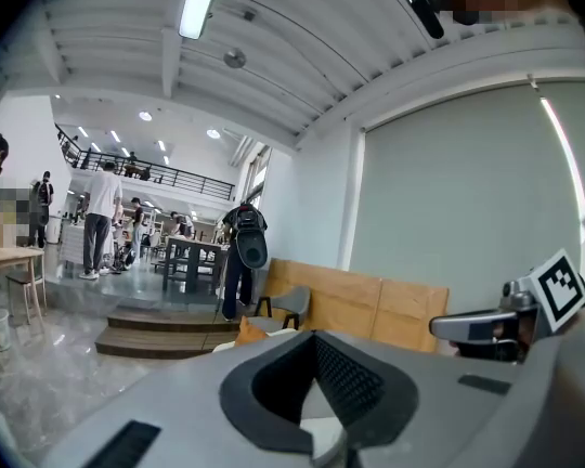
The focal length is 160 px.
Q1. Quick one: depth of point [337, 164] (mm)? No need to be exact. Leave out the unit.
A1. 1595

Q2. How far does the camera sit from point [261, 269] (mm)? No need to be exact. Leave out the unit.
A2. 2286

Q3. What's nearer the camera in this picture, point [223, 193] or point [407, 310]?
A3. point [407, 310]

